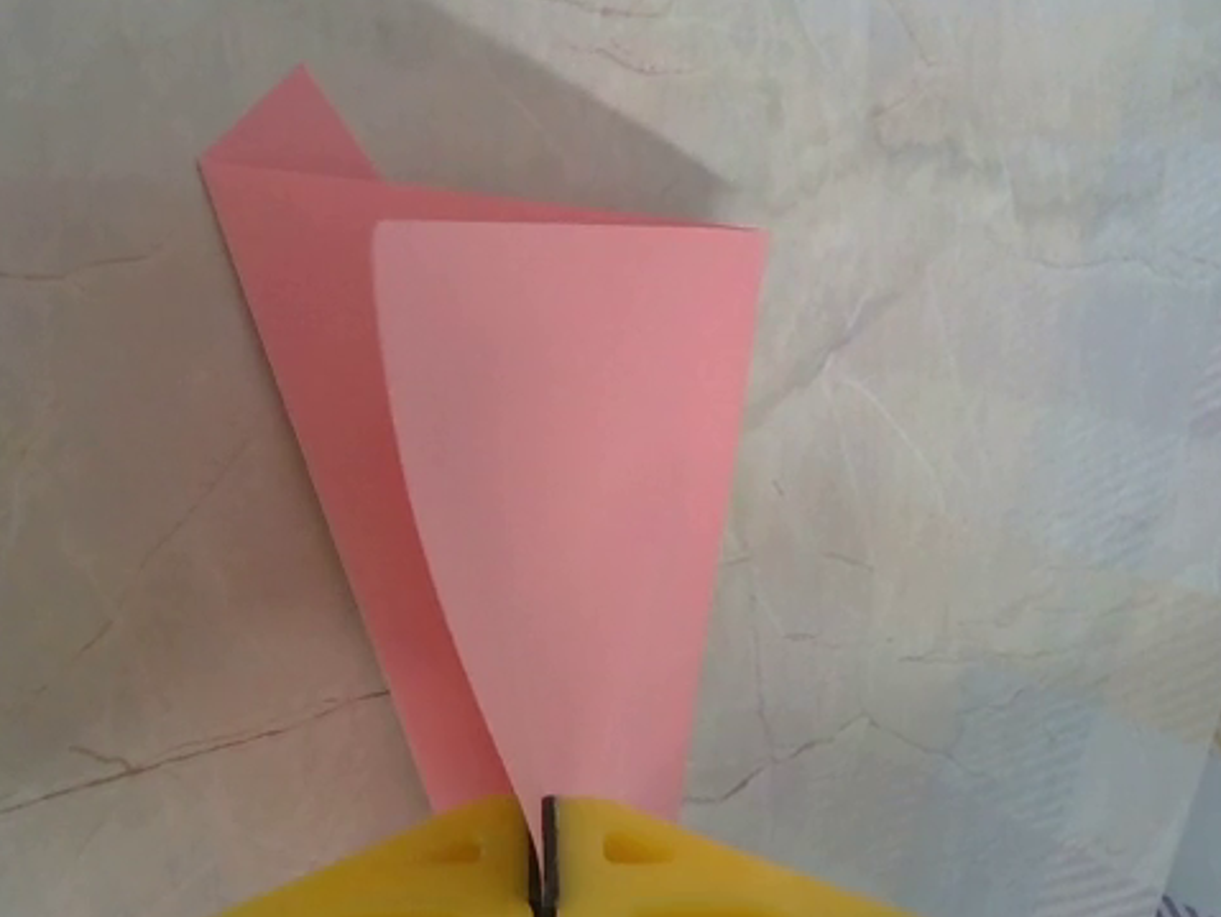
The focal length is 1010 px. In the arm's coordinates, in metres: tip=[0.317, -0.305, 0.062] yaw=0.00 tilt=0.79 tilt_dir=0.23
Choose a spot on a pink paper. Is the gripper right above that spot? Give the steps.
Pink paper: at (297, 192)
Where the gripper would land: (299, 691)
Offset right in the image ≈ 0.003 m
Offset up in the image ≈ 0.058 m
Image right, in the arm's axes = (cos(yaw), sin(yaw)) = (cos(0.00), sin(0.00)) = (1.000, 0.000)
Image up, in the arm's axes = (-sin(yaw), cos(yaw)) = (0.000, 1.000)
Move = offset right * image right + offset up * image up = 0.003 * (1.000, 0.000) + 0.058 * (0.000, 1.000) = (0.003, 0.058) m
Goal = tip + move = (0.317, -0.305) + (0.003, 0.058) = (0.320, -0.247) m
Length of the move = sqrt(0.003^2 + 0.058^2) = 0.058 m
Lined up (within 0.02 m)? 0.058 >= 0.02, so no
